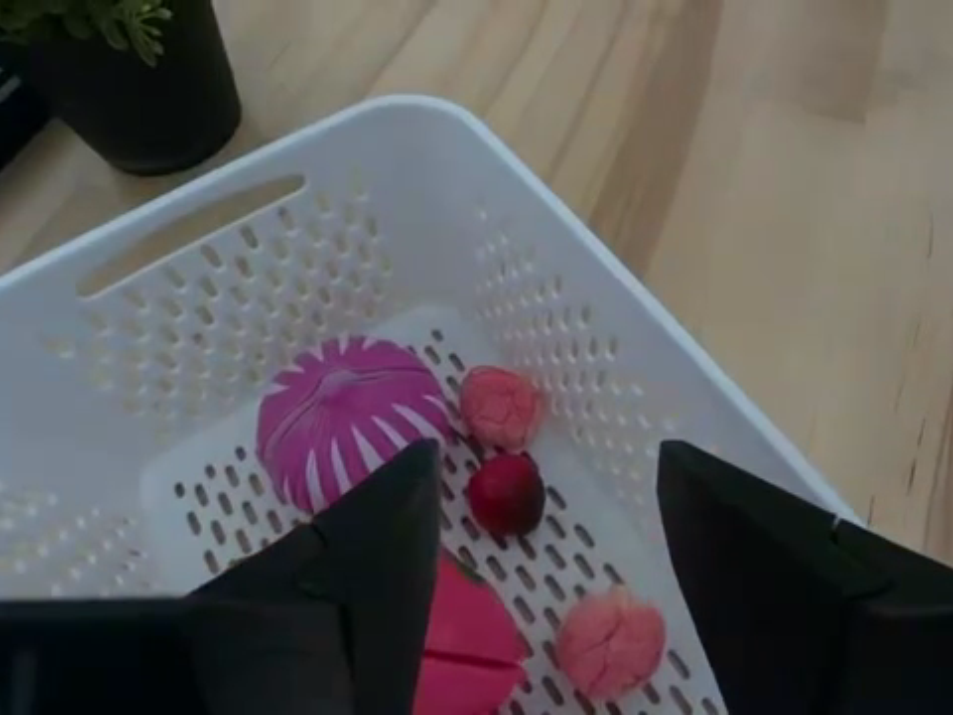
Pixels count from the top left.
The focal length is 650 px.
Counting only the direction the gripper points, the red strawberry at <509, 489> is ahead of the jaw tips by 6.3 cm.
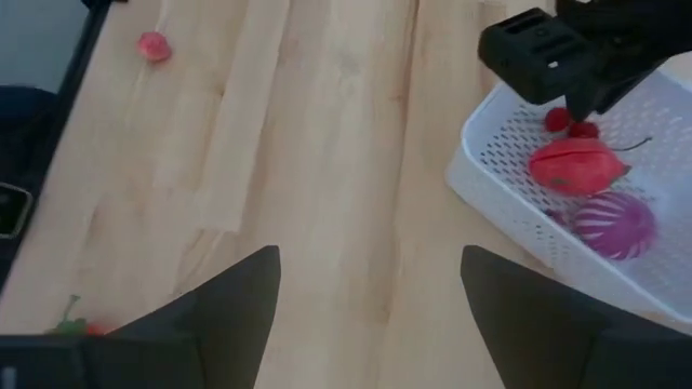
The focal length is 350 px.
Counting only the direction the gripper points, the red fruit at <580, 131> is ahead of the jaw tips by 21.8 cm.
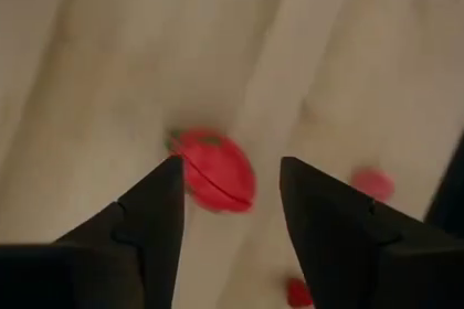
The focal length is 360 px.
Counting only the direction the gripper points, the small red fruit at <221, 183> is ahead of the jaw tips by 9.7 cm.
